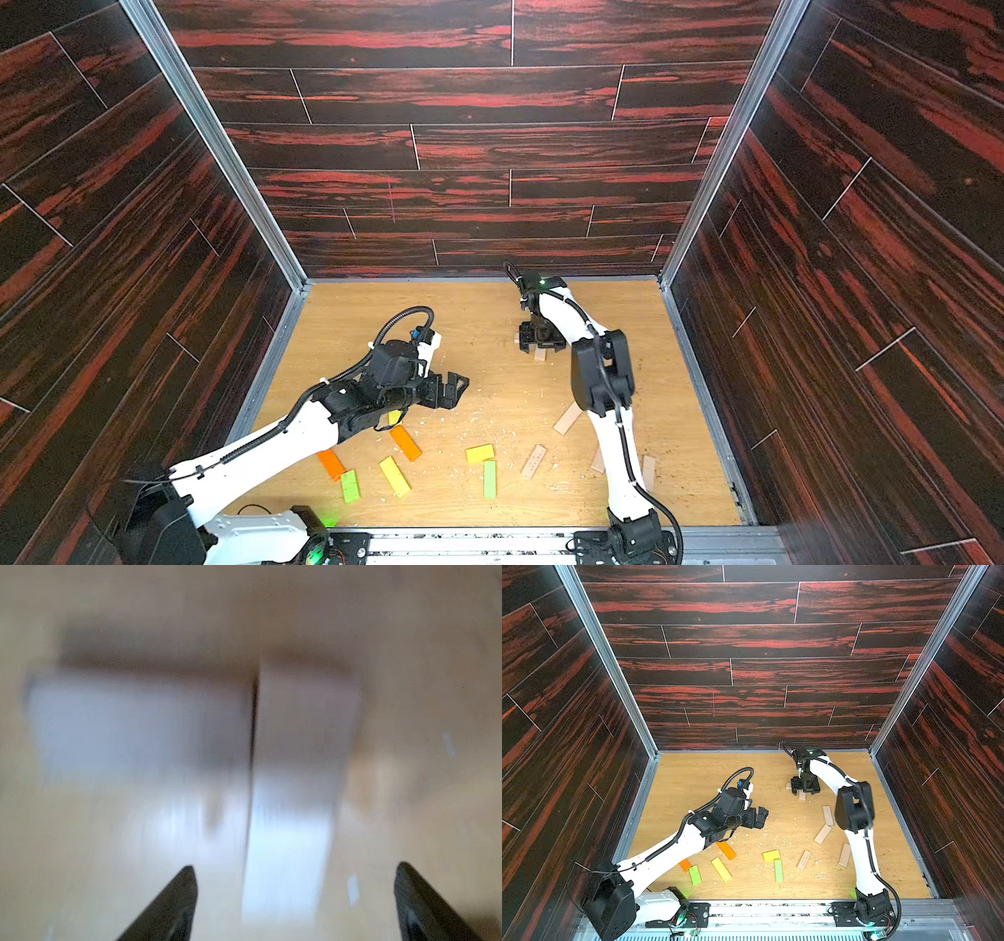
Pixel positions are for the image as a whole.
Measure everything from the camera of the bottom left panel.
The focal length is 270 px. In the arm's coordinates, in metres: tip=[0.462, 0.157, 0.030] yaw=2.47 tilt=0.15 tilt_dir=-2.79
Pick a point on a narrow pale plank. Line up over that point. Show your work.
Narrow pale plank: at (295, 780)
Going straight down, the gripper lands at: (289, 868)
Offset right in the image ≈ 0.002 m
Offset up in the image ≈ 0.036 m
Image right, in the arm's axes = (cos(yaw), sin(yaw)) = (cos(2.47), sin(2.47)) = (-0.783, 0.622)
Image up, in the arm's axes = (-sin(yaw), cos(yaw)) = (-0.622, -0.783)
Move = offset right × image right + offset up × image up = 0.002 × (-0.783, 0.622) + 0.036 × (-0.622, -0.783) = (-0.024, -0.027) m
Goal = tip + move = (0.462, 0.157) + (-0.024, -0.027) = (0.438, 0.130) m
Distance to move = √((-0.024)² + (-0.027)²) = 0.036 m
Lined up before the move (within 0.02 m)? 0.036 ≥ 0.02, so no
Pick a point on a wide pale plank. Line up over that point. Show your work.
Wide pale plank: at (141, 724)
Going straight down, the gripper lands at: (289, 868)
Offset right in the image ≈ -0.042 m
Offset up in the image ≈ 0.055 m
Image right, in the arm's axes = (cos(yaw), sin(yaw)) = (cos(2.47), sin(2.47)) = (-0.783, 0.622)
Image up, in the arm's axes = (-sin(yaw), cos(yaw)) = (-0.622, -0.783)
Move = offset right × image right + offset up × image up = -0.042 × (-0.783, 0.622) + 0.055 × (-0.622, -0.783) = (-0.001, -0.069) m
Goal = tip + move = (0.462, 0.157) + (-0.001, -0.069) = (0.461, 0.088) m
Distance to move = √((-0.001)² + (-0.069)²) = 0.069 m
Lined up before the move (within 0.02 m)? 0.069 ≥ 0.02, so no
